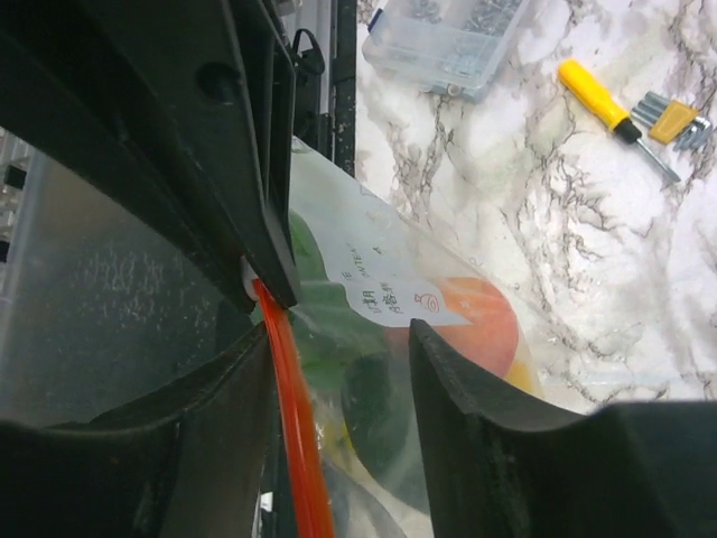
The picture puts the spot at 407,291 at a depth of 19.3 cm.
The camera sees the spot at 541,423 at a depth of 3.9 cm.
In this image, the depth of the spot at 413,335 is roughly 12.6 cm.
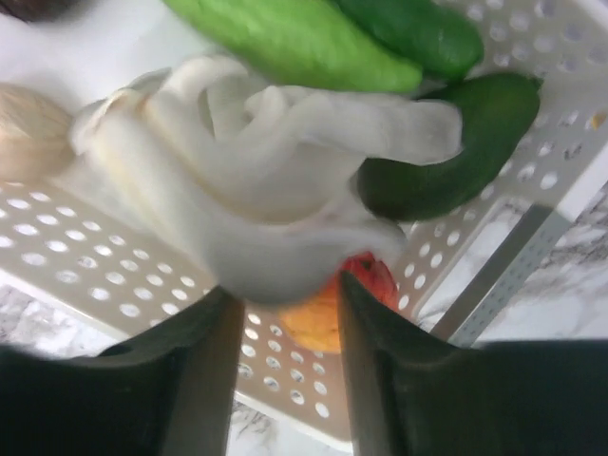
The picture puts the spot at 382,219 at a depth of 19.0 cm.
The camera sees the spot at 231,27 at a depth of 16.2 cm.
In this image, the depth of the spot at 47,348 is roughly 24.5 cm.
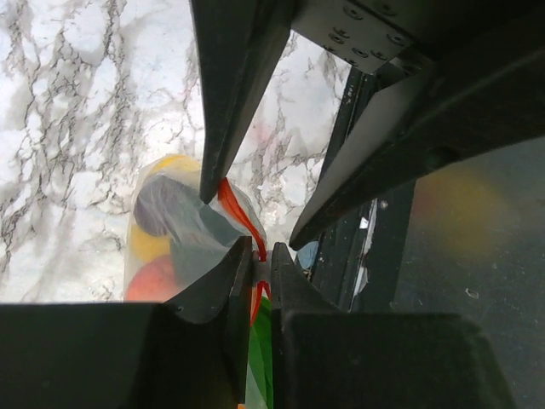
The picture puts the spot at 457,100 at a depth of 6.8 cm.
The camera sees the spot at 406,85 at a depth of 8.9 cm.
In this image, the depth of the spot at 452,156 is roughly 8.5 cm.
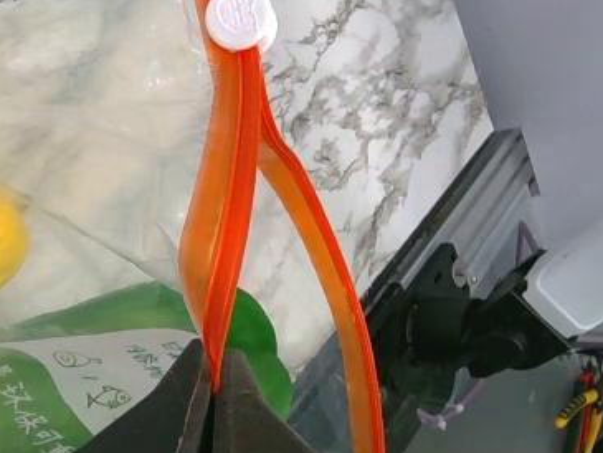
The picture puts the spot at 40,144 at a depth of 35.1 cm.
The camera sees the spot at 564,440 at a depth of 87.5 cm.
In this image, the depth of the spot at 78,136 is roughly 36.9 cm.
